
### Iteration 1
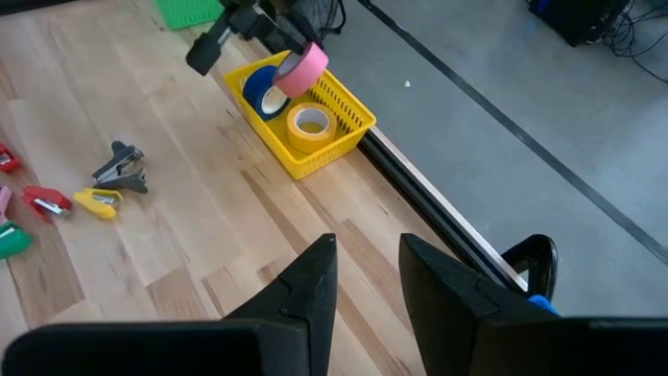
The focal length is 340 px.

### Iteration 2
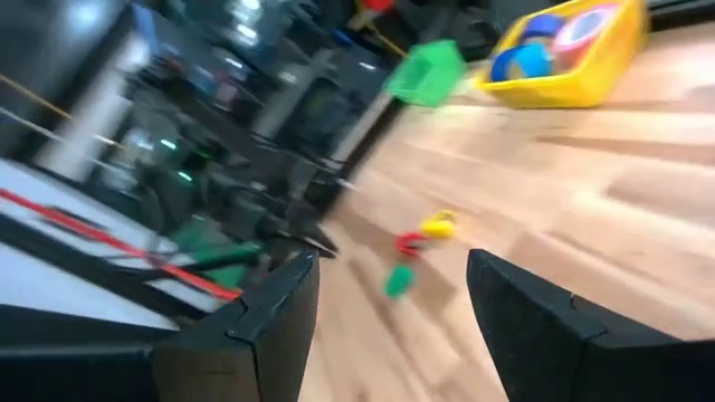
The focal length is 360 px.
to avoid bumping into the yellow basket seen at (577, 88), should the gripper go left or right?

left

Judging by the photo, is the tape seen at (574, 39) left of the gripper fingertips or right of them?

right

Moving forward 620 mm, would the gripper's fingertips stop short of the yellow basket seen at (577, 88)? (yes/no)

no

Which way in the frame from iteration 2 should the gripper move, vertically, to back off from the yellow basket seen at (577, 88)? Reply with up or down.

down

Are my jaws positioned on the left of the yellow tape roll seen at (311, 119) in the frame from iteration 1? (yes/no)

no

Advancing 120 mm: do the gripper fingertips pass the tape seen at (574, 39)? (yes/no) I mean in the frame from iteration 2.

no

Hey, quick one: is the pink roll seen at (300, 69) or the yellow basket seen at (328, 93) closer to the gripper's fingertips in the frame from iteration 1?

pink roll

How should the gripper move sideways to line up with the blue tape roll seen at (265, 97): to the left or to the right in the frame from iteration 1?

left

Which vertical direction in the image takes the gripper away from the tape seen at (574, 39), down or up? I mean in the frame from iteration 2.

down

